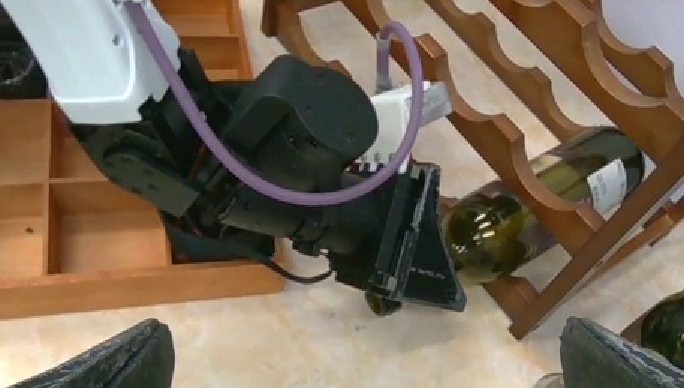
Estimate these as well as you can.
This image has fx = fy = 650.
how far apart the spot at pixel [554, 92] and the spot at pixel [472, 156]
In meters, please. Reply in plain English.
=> Straight-line distance, the spot at pixel [554, 92] to the spot at pixel [472, 156]: 0.160 m.
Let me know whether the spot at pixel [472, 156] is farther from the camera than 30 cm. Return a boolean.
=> true
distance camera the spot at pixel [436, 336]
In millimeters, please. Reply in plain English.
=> Seen from the camera, the spot at pixel [436, 336] lies at a depth of 544 mm.
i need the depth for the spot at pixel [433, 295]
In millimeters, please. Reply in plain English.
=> Relative to the camera, the spot at pixel [433, 295] sits at a depth of 477 mm.
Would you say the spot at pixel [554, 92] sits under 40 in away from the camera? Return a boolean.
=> true
